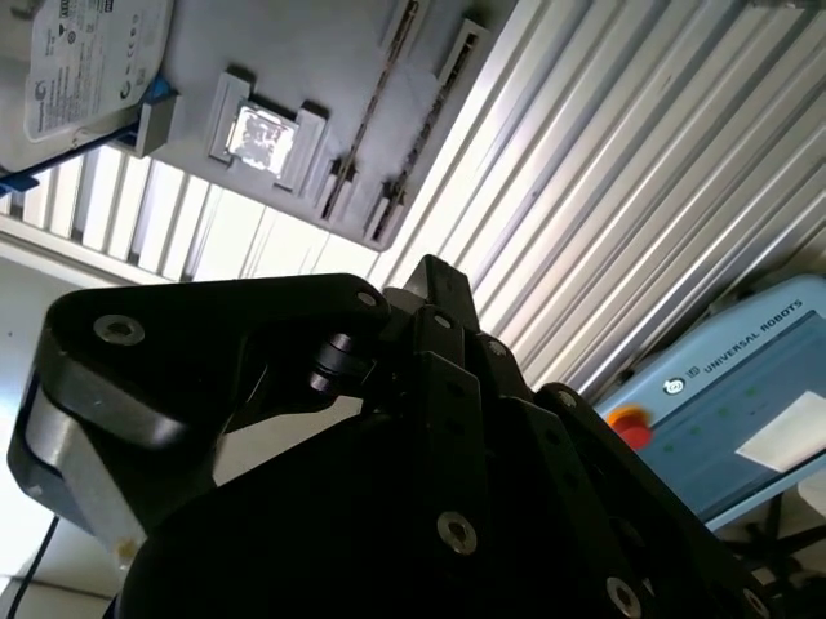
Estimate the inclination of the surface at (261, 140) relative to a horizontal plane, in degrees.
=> 0°.
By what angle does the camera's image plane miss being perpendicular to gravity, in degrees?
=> 33°.
